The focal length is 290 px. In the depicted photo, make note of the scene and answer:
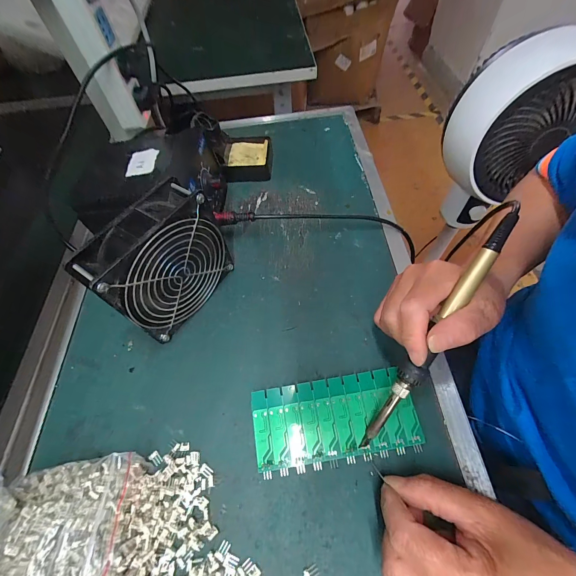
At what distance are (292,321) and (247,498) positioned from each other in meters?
0.159

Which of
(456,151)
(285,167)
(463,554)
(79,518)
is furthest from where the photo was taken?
(456,151)

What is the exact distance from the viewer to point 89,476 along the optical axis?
228mm

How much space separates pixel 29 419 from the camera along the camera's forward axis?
0.273 metres

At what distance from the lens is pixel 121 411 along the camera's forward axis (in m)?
0.275

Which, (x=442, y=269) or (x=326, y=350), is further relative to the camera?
(x=326, y=350)

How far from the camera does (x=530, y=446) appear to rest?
268mm

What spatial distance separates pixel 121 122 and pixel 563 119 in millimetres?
661

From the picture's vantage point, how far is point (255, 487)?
0.237 m

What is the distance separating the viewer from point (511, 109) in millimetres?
424

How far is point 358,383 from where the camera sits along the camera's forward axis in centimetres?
26.2

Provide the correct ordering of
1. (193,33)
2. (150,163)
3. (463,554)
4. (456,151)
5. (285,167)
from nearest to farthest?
1. (463,554)
2. (150,163)
3. (285,167)
4. (456,151)
5. (193,33)

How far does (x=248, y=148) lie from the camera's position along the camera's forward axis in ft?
1.407

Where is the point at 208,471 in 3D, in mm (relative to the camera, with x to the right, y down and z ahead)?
(-66, 154, 243)

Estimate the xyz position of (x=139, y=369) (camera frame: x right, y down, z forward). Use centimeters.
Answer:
(-15.1, 8.3, 29.5)

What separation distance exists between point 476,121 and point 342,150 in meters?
0.284

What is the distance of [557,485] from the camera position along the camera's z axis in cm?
24.9

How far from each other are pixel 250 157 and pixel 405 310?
326 mm

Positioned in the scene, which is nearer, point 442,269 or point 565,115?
point 442,269

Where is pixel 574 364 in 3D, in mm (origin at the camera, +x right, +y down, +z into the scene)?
(213, 57, 215)

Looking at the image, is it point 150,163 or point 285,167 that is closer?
point 150,163

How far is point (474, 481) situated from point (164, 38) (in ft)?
4.302

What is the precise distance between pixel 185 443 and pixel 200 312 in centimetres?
12.7
